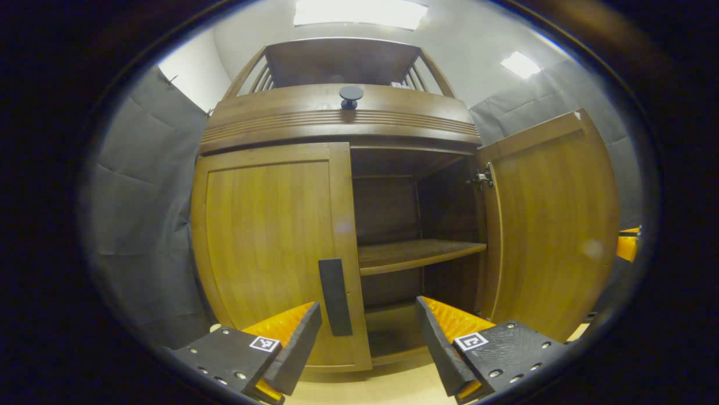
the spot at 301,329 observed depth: 8 centimetres
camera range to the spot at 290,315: 10 centimetres
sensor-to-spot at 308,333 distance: 9 centimetres
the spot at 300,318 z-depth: 10 centimetres
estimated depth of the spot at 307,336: 9 centimetres
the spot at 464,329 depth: 7 centimetres
